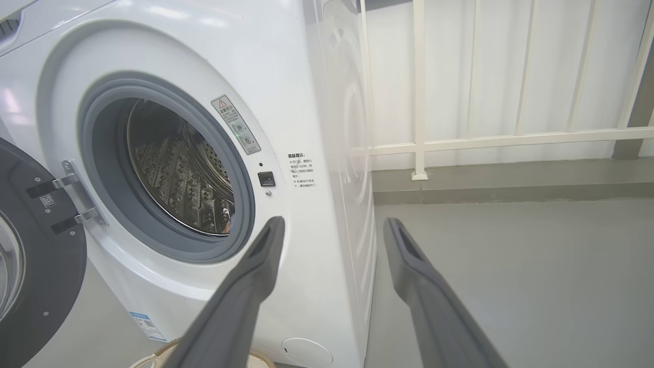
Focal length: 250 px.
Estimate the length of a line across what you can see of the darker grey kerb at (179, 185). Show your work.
Real span ≈ 33.0 cm
Opposite edges: (96, 84), (235, 253)
Span in the image = sqrt((235 - 96)^2 + (253 - 84)^2) = 219 px
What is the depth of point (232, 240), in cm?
43.2
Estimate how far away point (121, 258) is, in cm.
52.4
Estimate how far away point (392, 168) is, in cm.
130.5
